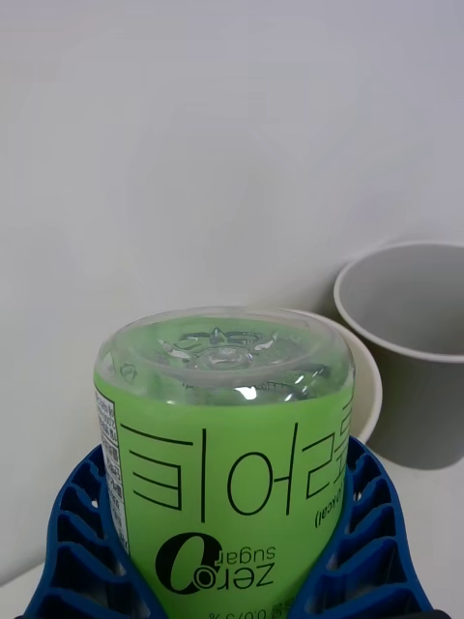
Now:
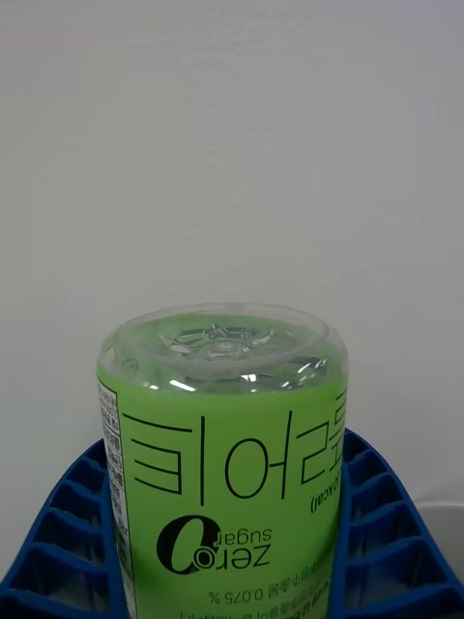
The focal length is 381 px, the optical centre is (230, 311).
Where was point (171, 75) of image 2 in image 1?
out of view
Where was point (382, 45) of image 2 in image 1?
out of view
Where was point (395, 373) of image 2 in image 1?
[365, 152]
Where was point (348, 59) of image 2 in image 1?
out of view
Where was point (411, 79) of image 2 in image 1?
out of view
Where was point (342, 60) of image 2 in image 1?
out of view
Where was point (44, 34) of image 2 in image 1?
out of view
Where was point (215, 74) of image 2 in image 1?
out of view
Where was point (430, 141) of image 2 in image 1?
out of view
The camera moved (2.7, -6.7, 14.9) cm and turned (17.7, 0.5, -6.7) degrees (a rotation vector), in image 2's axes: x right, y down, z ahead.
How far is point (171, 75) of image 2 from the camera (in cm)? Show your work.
Match in image 1: out of view, so can't triangulate
Depth ~ 21.0 cm
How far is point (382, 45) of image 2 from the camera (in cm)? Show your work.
Match in image 1: out of view, so can't triangulate
Depth ~ 23.9 cm
